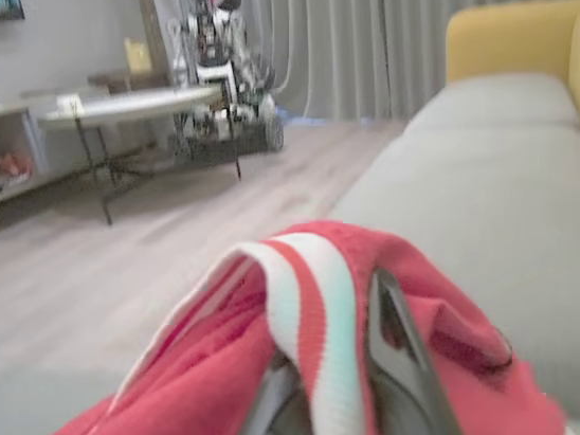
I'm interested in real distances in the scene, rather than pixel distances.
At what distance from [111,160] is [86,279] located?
1.319 meters

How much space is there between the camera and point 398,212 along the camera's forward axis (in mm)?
909

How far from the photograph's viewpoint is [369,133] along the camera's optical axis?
3.135 metres

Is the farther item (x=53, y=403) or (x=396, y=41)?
(x=396, y=41)

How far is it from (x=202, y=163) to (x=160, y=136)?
864 mm

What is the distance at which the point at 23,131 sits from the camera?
2.531 meters

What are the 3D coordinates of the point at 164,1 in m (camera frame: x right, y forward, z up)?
(-0.835, 3.607, 1.453)

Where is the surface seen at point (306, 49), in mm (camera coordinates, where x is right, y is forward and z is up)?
(124, 3700, 1182)

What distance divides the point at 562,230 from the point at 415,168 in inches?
17.25

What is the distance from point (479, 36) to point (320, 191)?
3.628 feet

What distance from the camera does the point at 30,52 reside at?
113.01 inches

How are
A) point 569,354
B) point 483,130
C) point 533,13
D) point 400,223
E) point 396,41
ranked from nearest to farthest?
point 569,354, point 400,223, point 483,130, point 533,13, point 396,41

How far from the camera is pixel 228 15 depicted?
2917 millimetres

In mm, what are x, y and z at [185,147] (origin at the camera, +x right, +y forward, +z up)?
(-564, 2985, 383)

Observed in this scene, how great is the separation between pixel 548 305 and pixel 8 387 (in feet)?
2.005

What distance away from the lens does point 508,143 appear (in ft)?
4.013

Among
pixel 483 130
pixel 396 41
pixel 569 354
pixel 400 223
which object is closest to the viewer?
pixel 569 354

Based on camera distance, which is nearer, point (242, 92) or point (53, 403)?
point (53, 403)

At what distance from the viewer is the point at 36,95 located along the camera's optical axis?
8.771 feet

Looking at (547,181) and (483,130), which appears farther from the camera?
(483,130)

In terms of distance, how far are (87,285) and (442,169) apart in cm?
121.8

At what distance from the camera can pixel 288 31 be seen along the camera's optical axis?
371.6 centimetres

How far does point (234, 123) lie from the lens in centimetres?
294.6
